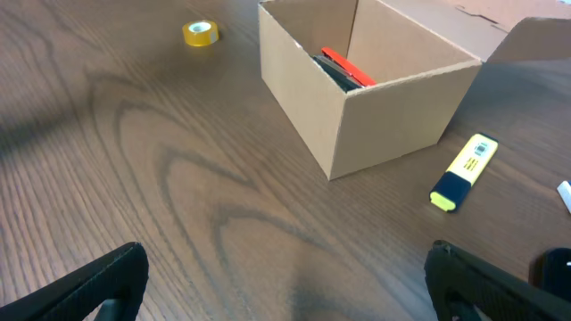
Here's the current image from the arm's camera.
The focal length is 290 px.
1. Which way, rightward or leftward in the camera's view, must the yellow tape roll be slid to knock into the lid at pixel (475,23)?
rightward
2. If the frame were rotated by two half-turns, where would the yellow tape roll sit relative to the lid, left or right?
left
